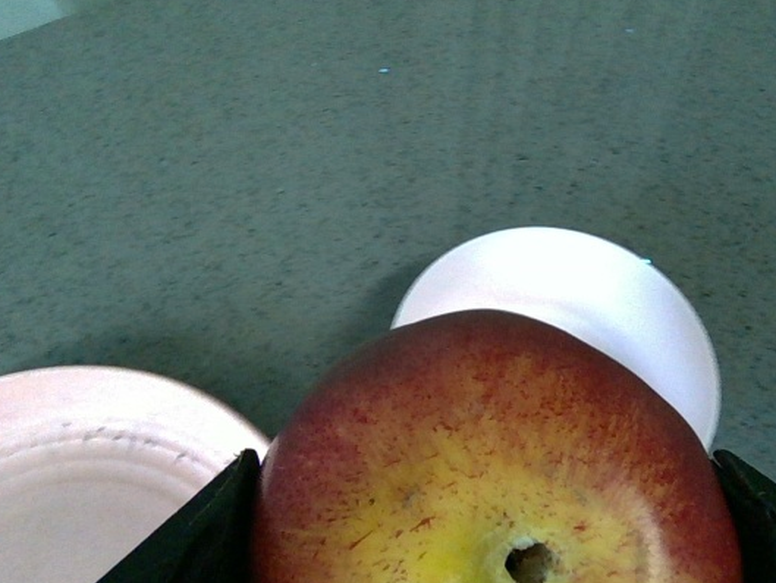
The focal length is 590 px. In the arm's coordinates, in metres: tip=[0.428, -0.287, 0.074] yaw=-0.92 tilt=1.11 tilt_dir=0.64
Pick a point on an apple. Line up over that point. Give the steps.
Apple: at (489, 514)
Where the gripper would land: (475, 474)
Offset right in the image ≈ -0.002 m
Offset up in the image ≈ -0.016 m
Image right, in the arm's axes = (cos(yaw), sin(yaw)) = (cos(-0.92), sin(-0.92)) = (0.606, -0.796)
Image up, in the arm's axes = (-sin(yaw), cos(yaw)) = (0.796, 0.606)
Move = offset right × image right + offset up × image up = -0.002 × (0.606, -0.796) + (-0.016) × (0.796, 0.606) = (-0.014, -0.008) m
New position = tip + move = (0.428, -0.287) + (-0.014, -0.008) = (0.414, -0.295) m
Distance to move = √((-0.014)² + (-0.008)²) = 0.016 m
Lined up before the move (within 0.02 m)? 0.016 < 0.02, so yes
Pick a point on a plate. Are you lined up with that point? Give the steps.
Plate: at (569, 279)
Where the gripper would land: (475, 474)
Offset right in the image ≈ 0.055 m
Offset up in the image ≈ 0.123 m
Image right, in the arm's axes = (cos(yaw), sin(yaw)) = (cos(-0.92), sin(-0.92)) = (0.606, -0.796)
Image up, in the arm's axes = (-sin(yaw), cos(yaw)) = (0.796, 0.606)
Move = offset right × image right + offset up × image up = 0.055 × (0.606, -0.796) + 0.123 × (0.796, 0.606) = (0.131, 0.031) m
New position = tip + move = (0.428, -0.287) + (0.131, 0.031) = (0.559, -0.256) m
Distance to move = √(0.131² + 0.031²) = 0.135 m
Lined up (within 0.02 m)? 0.135 ≥ 0.02, so no
